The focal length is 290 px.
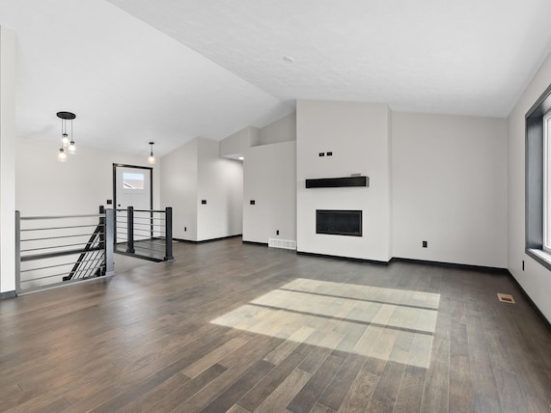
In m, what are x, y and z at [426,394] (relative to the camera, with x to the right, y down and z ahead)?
(0.91, 1.14, 1.73)

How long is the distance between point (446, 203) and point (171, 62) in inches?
201

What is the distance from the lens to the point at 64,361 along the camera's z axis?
2140mm

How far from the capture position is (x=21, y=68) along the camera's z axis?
414cm

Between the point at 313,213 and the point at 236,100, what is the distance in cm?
288

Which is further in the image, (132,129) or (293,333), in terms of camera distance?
(132,129)

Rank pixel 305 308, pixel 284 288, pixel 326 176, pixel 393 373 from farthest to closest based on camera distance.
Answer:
pixel 326 176 → pixel 284 288 → pixel 305 308 → pixel 393 373

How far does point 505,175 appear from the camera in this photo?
4506mm

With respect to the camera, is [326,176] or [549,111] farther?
[326,176]

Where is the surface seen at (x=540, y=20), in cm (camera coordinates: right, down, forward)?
(206, -144, 217)

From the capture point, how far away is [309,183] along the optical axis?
5.93 meters

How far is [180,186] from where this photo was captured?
26.6 feet

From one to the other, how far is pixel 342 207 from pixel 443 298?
256cm

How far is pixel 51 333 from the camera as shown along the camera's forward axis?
260 centimetres

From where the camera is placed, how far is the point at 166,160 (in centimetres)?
849

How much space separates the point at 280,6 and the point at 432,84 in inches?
90.4

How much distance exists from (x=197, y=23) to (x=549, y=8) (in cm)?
336

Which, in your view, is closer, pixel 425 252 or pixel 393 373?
pixel 393 373

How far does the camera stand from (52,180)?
21.6 ft

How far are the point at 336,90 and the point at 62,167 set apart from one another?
6223 mm

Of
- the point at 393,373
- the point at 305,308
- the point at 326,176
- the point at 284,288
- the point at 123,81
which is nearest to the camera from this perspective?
the point at 393,373

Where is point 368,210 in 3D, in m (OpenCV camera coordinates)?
(1.73, 0.08, 5.34)

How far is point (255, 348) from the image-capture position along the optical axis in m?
2.30
